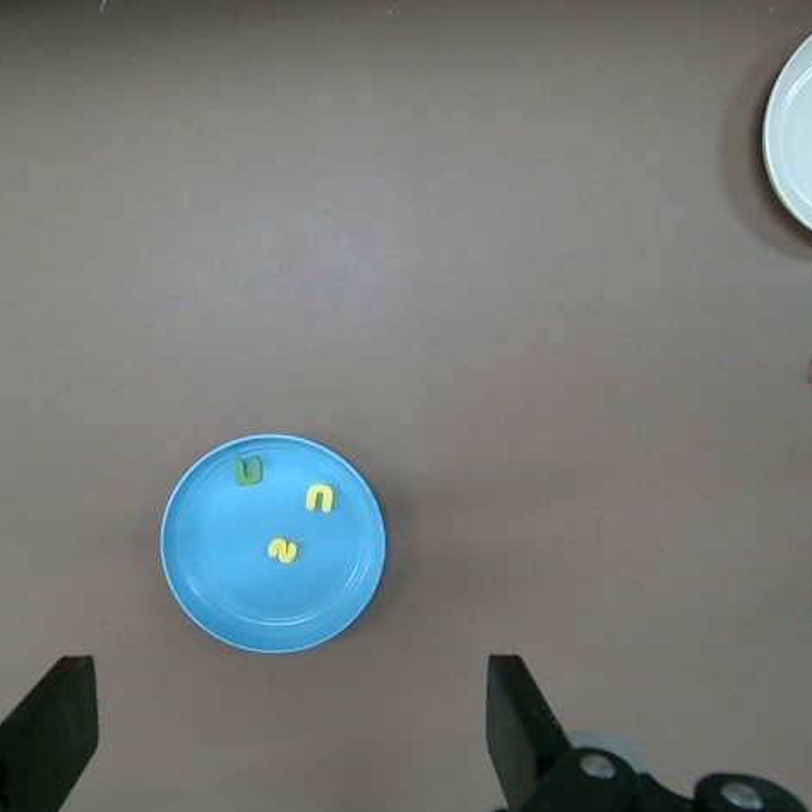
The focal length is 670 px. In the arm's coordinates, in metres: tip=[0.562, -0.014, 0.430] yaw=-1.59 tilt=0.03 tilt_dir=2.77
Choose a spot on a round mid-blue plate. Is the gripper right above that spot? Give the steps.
Round mid-blue plate: pixel (271, 535)
Spot straight below the gripper: (330, 429)
Gap right in the image ≈ -0.056 m
Gap up in the image ≈ -0.094 m
Image right, in the arm's axes = (cos(yaw), sin(yaw)) = (cos(-1.59), sin(-1.59)) = (-0.019, -1.000)
Image up, in the arm's axes = (-sin(yaw), cos(yaw)) = (1.000, -0.019)
Move = gap right × image right + gap up × image up = -0.056 × (-0.019, -1.000) + (-0.094) × (1.000, -0.019) = (-0.093, 0.058) m
Goal = tip + move = (0.562, -0.014) + (-0.093, 0.058) = (0.469, 0.044) m
Distance to move = √((-0.093)² + 0.058²) = 0.110 m
Lined up (within 0.02 m)? 0.110 ≥ 0.02, so no
